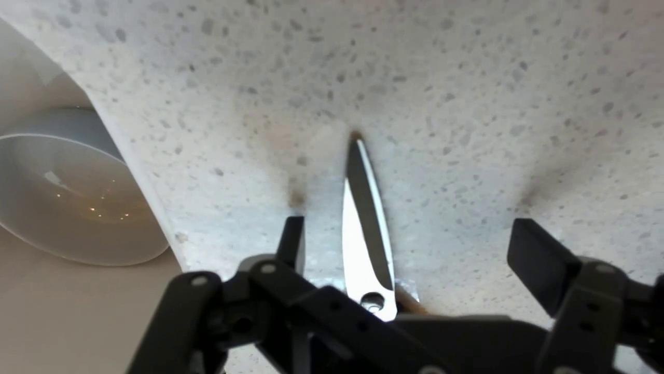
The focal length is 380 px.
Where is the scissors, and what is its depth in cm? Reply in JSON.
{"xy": [365, 228], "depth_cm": 16.1}
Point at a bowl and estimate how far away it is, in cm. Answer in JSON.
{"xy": [78, 192], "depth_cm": 42.1}
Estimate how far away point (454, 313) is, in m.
0.217
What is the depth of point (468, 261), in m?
0.183
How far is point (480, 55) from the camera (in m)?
0.113
